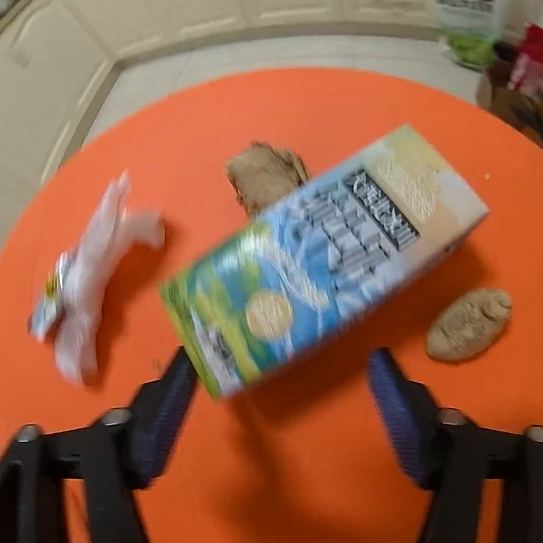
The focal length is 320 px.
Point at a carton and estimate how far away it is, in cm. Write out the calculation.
Pixel: (321, 259)
Opposite edges: (282, 199), (359, 318)
Size in the image = √((359 − 282)² + (318 − 199)²) = 142 px
Actual size ≈ 4.5 cm
Depth = focal length × actual size ÷ size in the image = 320 × 4.5 ÷ 142 = 10.1 cm
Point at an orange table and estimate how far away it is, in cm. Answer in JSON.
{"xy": [284, 510], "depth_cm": 11.1}
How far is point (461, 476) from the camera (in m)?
0.05
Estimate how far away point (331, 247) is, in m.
0.10
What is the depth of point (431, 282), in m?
0.12
